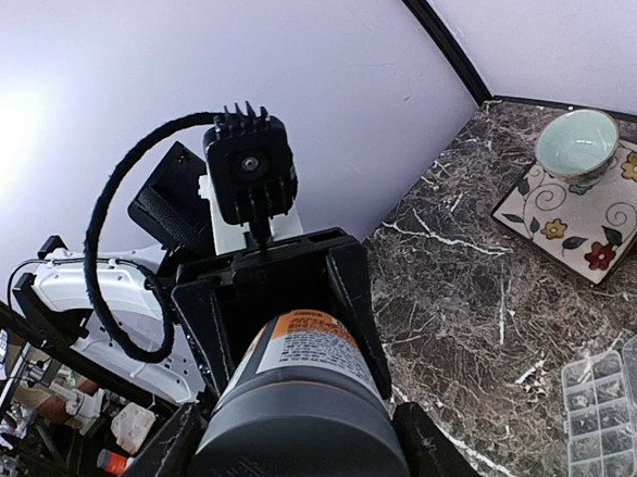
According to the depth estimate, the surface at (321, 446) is 6.5 cm from the camera.
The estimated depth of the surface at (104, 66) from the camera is 50.1 cm.
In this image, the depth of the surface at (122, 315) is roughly 42.6 cm.
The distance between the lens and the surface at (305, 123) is 65.1 cm.
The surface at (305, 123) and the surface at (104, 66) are 37.0 cm apart.
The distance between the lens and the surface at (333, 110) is 65.9 cm.
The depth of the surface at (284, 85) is 61.4 cm.
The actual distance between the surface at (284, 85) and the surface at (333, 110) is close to 10.3 cm.
